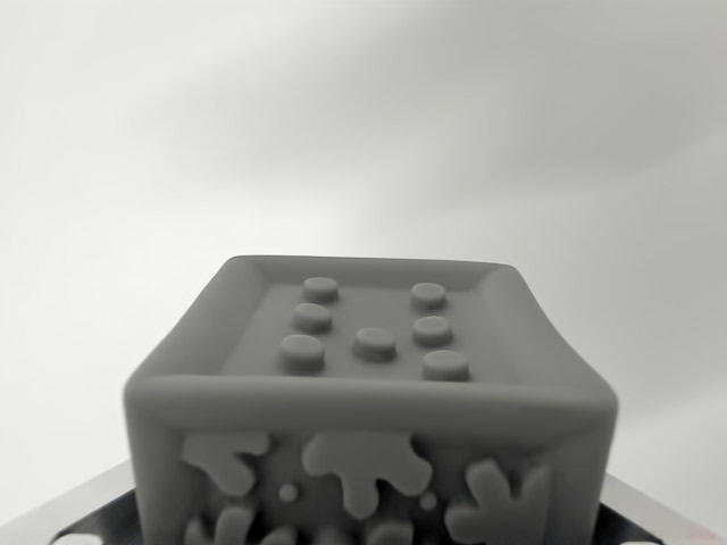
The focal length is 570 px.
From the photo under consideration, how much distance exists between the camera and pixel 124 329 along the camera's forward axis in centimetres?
26.4

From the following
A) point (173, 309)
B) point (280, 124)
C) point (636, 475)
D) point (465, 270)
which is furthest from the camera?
point (636, 475)

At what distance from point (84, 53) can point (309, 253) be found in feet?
0.39

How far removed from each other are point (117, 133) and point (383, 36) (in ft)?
0.38

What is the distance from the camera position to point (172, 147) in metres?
0.24

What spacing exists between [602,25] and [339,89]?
0.10 meters

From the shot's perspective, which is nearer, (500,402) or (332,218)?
(500,402)

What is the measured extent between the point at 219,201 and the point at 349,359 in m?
0.18

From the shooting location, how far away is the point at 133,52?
0.751 ft

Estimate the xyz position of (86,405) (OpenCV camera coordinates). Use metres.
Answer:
(-0.136, 0.063, 0.276)

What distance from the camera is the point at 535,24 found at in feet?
0.74

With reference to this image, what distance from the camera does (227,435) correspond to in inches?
2.77

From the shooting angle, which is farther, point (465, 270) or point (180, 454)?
point (465, 270)

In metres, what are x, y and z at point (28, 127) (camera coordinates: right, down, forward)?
(-0.141, -0.060, 0.238)

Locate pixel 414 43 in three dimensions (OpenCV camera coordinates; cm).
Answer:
(1.7, -9.1, 22.7)

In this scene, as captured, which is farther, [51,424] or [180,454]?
[51,424]

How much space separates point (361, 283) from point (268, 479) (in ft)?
0.13

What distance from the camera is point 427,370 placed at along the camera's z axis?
74mm

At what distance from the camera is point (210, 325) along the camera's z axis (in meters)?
0.08

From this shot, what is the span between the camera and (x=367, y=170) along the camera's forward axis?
0.794 ft

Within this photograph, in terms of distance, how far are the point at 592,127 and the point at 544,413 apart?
0.20m

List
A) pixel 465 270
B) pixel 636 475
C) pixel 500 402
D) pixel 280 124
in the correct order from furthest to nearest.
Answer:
pixel 636 475 > pixel 280 124 > pixel 465 270 > pixel 500 402

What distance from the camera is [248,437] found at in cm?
7.0
